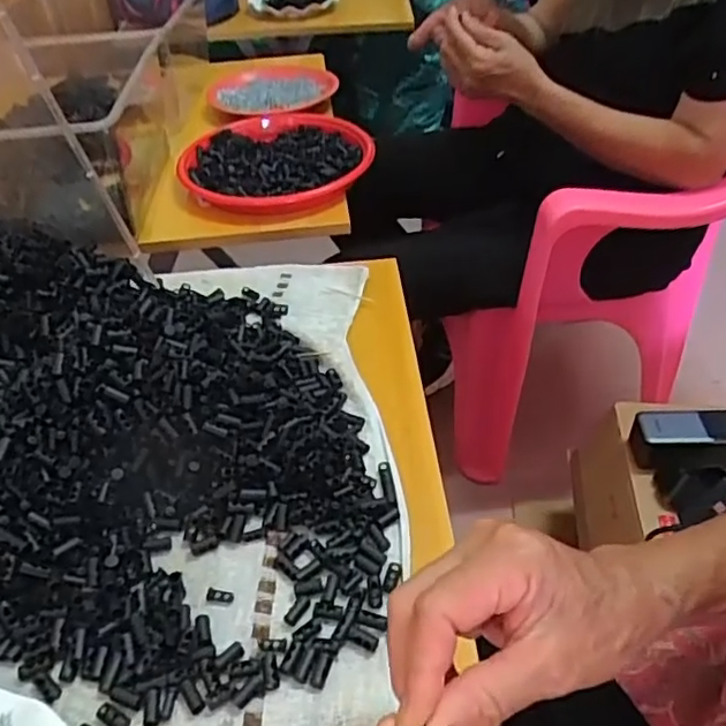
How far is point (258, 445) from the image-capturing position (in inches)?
19.06

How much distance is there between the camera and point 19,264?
563mm

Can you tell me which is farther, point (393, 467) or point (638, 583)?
point (393, 467)

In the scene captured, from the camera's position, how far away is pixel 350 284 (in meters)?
0.665

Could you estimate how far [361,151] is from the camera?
0.853 metres

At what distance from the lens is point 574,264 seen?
2.825 ft

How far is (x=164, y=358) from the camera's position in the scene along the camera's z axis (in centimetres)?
51.0

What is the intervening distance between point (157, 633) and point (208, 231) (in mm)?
484

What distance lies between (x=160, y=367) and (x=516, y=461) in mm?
907

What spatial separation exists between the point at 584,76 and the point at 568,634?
75.9 cm

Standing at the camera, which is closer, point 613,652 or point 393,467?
point 613,652

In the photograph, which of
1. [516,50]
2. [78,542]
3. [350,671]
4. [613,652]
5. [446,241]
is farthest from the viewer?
[446,241]

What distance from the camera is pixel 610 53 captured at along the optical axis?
2.720ft

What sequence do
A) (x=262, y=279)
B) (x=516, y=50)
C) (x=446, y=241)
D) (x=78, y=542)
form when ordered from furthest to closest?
(x=446, y=241)
(x=516, y=50)
(x=262, y=279)
(x=78, y=542)

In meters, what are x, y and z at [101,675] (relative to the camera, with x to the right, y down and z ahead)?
(-0.153, 0.184, 0.396)

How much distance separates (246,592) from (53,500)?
144 mm

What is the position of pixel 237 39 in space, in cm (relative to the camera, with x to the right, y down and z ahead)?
(-24.9, -64.3, 134.2)

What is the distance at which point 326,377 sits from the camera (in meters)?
0.566

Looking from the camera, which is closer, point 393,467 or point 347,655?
point 347,655

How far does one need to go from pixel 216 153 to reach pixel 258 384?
0.447 metres

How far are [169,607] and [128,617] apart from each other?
25 millimetres

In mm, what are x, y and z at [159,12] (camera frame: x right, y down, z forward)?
(-392, -676, 1298)

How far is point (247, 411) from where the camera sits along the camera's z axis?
50.5 centimetres
